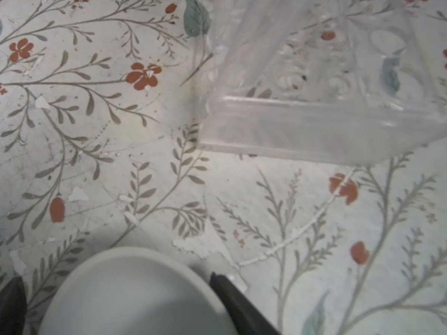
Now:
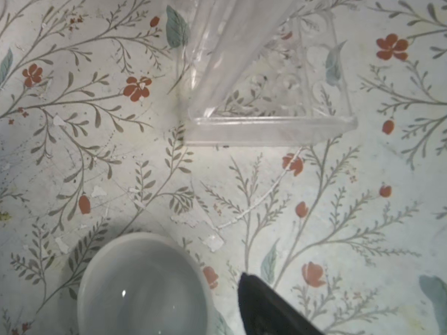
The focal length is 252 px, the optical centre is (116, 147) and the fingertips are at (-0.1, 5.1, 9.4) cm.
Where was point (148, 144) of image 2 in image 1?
[150, 142]
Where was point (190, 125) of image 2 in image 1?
[209, 118]
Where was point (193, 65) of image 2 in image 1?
[215, 55]
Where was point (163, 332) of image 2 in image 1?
out of view
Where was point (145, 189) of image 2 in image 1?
[140, 198]
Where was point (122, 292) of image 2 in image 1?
out of view
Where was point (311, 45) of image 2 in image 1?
[362, 47]
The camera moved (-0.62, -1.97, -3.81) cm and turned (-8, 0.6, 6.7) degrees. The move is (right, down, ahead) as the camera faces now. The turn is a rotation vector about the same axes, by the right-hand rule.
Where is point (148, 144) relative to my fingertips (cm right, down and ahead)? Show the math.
Match in image 1: (150, 142)
Lens distortion: small
Corrected for the turn = (150, 142) rotated by (8, -0.6, -6.7) degrees = (145, 103)
Disparity in y = 103 - 144 = -41 px
Pixels from centre = 103 - 147 = -44 px
Depth = (focal length · move down - pixels from centre · move ahead) / disparity = (252 · (-1.97) - (-44) · (-3.81)) / (-41) = (-496.44 - 167.64) / (-41) = -664.08 / (-41) = 16.2 cm
Right of the camera = (x - centre x) · depth / focal length = (148 - 116) · 16.2 / 252 = 2.1 cm
Down from the camera = (y - centre y) · depth / focal length = (144 - 147) · 16.2 / 252 = -0.2 cm
From the fingertips = (right, down, depth) - fingertips = (2.1, -0.2, 16.2) - (-0.1, 5.1, 9.4) = (2.2, -5.3, 6.8) cm
Is that point where the fingertips would close? no
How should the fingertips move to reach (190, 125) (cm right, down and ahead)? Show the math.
Match in image 1: (209, 118)
Lens distortion: small
Corrected for the turn = (209, 118) rotated by (8, -0.6, -6.7) degrees = (202, 71)
Disparity in y = 71 - 125 = -54 px
Pixels from centre = 71 - 147 = -76 px
Depth = (focal length · move down - pixels from centre · move ahead) / disparity = (252 · (-1.97) - (-76) · (-3.81)) / (-54) = (-496.44 - 289.56) / (-54) = -786 / (-54) = 14.6 cm
Right of the camera = (x - centre x) · depth / focal length = (190 - 116) · 14.6 / 252 = 4.3 cm
Down from the camera = (y - centre y) · depth / focal length = (125 - 147) · 14.6 / 252 = -1.3 cm
From the fingertips = (right, down, depth) - fingertips = (4.3, -1.3, 14.6) - (-0.1, 5.1, 9.4) = (4.4, -6.4, 5.2) cm
Is that point where the fingertips would close? no
